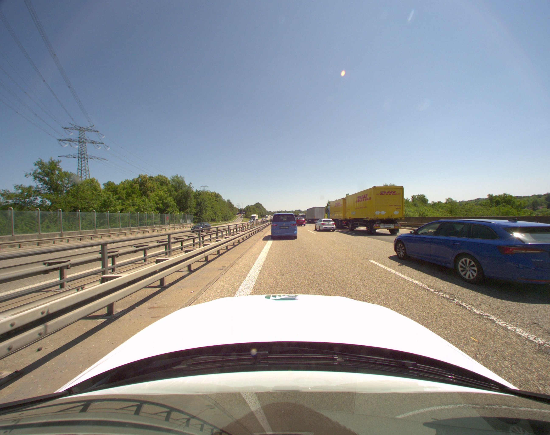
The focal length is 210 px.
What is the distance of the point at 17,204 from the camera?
39.5 metres

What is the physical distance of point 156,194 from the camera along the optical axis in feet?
181

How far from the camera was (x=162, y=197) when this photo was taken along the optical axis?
48.9 metres

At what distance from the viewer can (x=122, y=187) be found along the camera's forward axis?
62.7 meters

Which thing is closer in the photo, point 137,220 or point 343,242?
point 343,242

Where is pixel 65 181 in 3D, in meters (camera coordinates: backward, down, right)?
(-43.27, -7.15, -44.92)

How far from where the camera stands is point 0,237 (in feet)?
57.9

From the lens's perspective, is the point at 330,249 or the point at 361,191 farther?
the point at 361,191

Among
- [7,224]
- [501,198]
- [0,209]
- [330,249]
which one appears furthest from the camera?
[501,198]

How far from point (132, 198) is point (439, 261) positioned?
60295mm

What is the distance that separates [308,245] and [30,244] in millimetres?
25170

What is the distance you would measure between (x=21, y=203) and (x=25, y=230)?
30523 mm

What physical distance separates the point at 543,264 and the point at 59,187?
6701cm

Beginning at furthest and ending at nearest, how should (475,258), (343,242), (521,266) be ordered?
(343,242) > (475,258) > (521,266)

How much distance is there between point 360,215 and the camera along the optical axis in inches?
790

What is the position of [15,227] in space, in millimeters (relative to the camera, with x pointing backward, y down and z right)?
(-18592, 963, -23788)

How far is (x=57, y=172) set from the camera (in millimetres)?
46073

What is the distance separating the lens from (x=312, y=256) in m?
8.10

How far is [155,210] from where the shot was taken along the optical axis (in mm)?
47957

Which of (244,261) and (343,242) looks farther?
(343,242)

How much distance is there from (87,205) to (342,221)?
2174 inches

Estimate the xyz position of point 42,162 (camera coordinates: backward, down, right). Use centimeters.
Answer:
(-4047, -1045, -4649)

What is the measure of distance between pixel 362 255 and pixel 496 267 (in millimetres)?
4282
